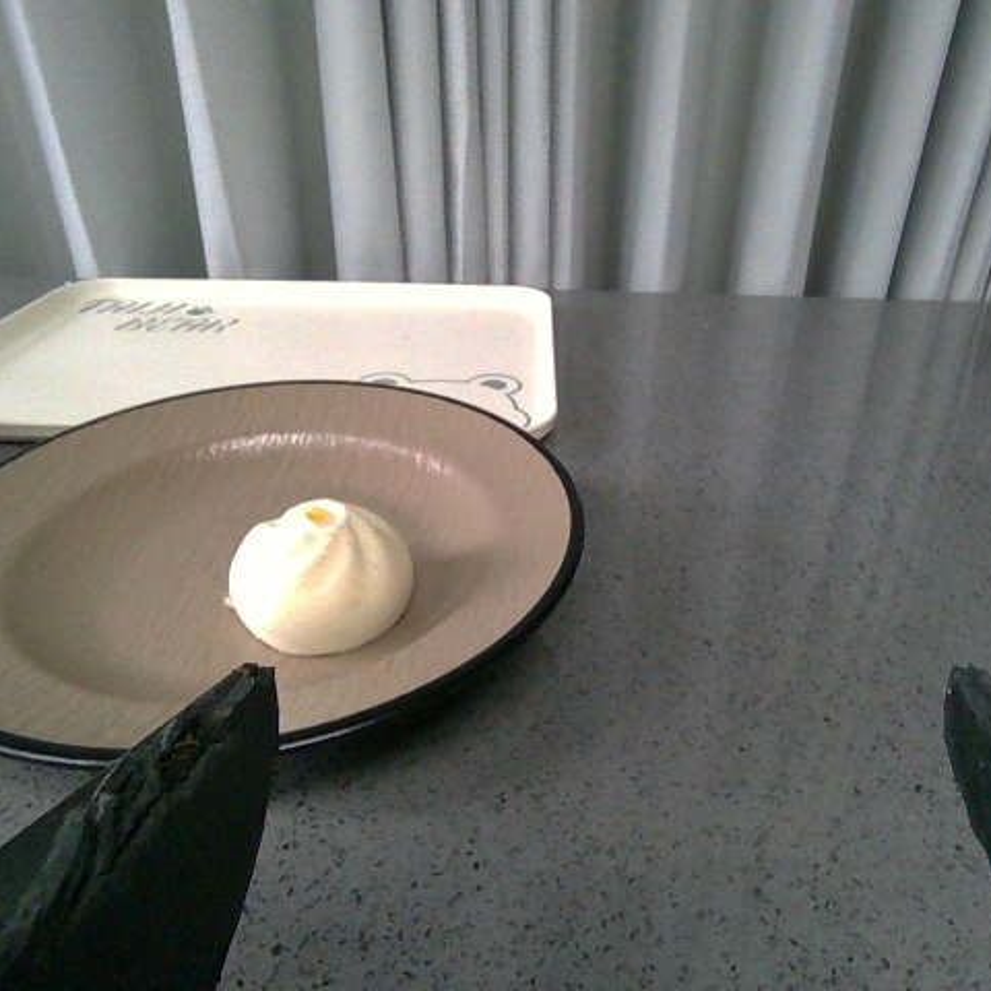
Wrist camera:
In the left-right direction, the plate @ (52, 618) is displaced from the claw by 6.4 inches to the left.
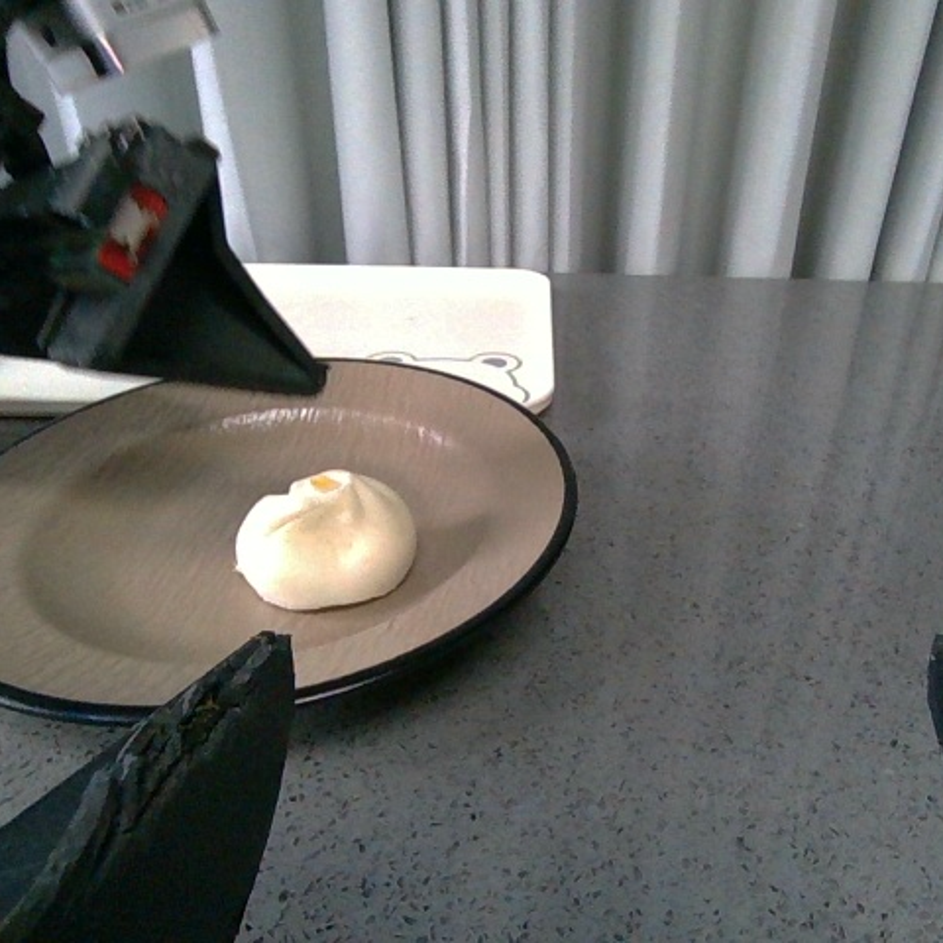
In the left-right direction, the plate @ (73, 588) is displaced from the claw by 6.5 inches to the left.
